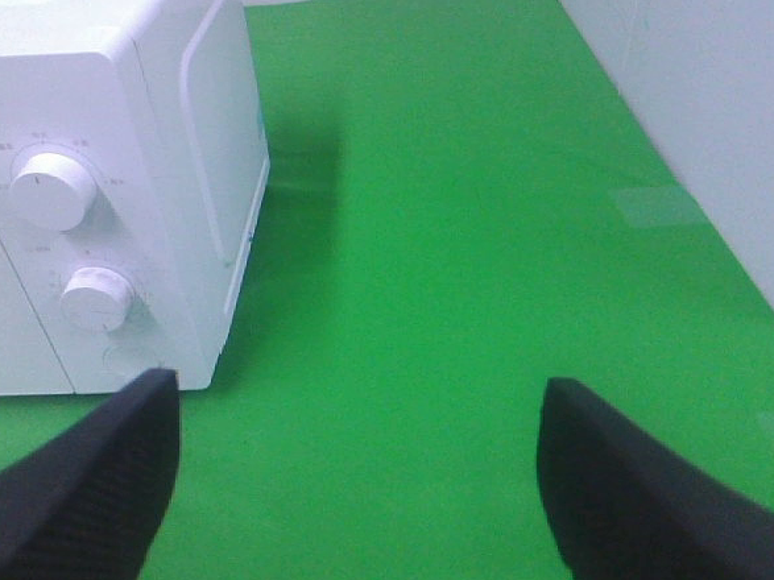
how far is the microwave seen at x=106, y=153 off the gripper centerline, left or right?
I'd say 12.7 cm left.
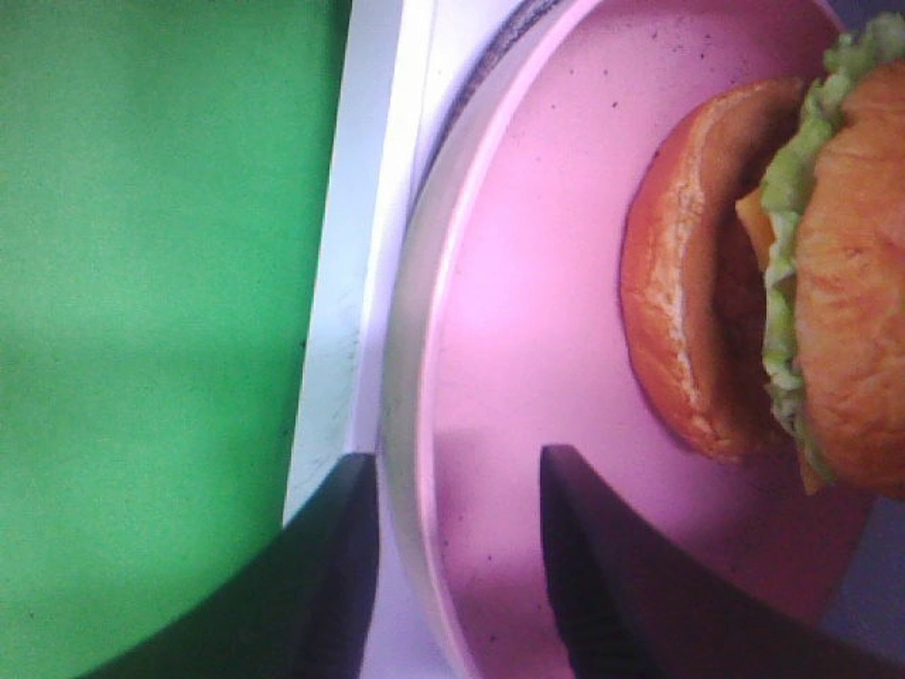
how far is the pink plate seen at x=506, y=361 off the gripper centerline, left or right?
I'd say 1.4 cm right.
